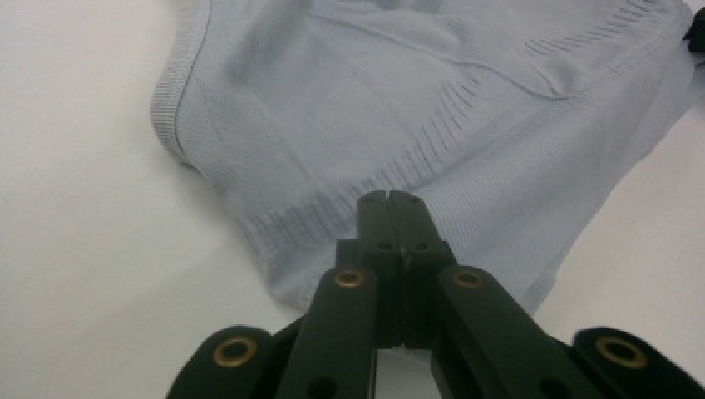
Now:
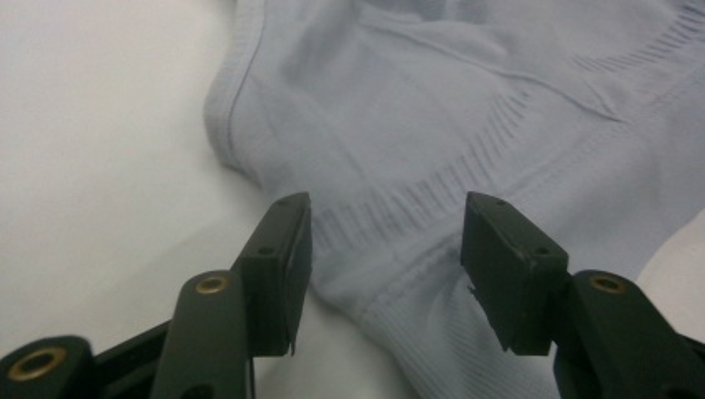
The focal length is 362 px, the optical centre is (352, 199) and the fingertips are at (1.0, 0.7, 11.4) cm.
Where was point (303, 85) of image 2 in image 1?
[249, 85]
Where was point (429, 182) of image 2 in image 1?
[375, 179]
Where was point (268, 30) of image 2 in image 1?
[213, 25]
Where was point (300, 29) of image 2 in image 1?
[244, 26]
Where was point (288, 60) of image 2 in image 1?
[233, 60]
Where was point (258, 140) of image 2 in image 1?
[204, 145]
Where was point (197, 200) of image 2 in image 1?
[152, 201]
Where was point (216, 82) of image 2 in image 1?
[160, 85]
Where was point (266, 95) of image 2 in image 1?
[211, 98]
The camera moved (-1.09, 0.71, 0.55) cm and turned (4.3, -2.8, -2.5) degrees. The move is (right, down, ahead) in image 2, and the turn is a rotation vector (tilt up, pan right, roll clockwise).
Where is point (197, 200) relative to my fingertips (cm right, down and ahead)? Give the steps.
Same point in image 1: (152, 201)
Lens distortion: small
Corrected for the turn = (152, 201) rotated by (-4.3, 2.8, 2.5) degrees = (174, 220)
Disparity in x = 174 - 197 = -23 px
Pixels from centre = 174 - 352 = -178 px
Depth = (focal length * move right - pixels from centre * move ahead) / disparity = (362 * (-1.09) - (-178) * 0.55) / (-23) = (-394.58 - (-97.9)) / (-23) = -296.68 / (-23) = 12.9 cm
Right of the camera = (x - centre x) * depth / focal length = (197 - 352) * 12.9 / 362 = -5.5 cm
Down from the camera = (y - centre y) * depth / focal length = (200 - 199) * 12.9 / 362 = 0.0 cm
Offset = (right, down, depth) - fingertips = (-5.5, 0.0, 12.9) - (1.0, 0.7, 11.4) = (-6.5, -0.7, 1.5) cm
Between the fingers? no
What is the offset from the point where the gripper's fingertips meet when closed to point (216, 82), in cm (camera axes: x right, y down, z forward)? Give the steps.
Same point in image 1: (160, 85)
Lens distortion: small
Corrected for the turn = (160, 85) rotated by (-4.3, 2.8, 2.5) degrees = (190, 109)
Disparity in y = 109 - 82 = 27 px
Pixels from centre = 109 - 199 = -90 px
Depth = (focal length * move down - pixels from centre * move ahead) / disparity = (362 * 0.71 - (-90) * 0.55) / 27 = (257.02 - (-49.5)) / 27 = 306.52 / 27 = 11.4 cm
Right of the camera = (x - centre x) * depth / focal length = (216 - 352) * 11.4 / 362 = -4.3 cm
Down from the camera = (y - centre y) * depth / focal length = (82 - 199) * 11.4 / 362 = -3.7 cm
Offset = (right, down, depth) - fingertips = (-4.3, -3.7, 11.4) - (1.0, 0.7, 11.4) = (-5.3, -4.4, 0.0) cm
Between the fingers? no
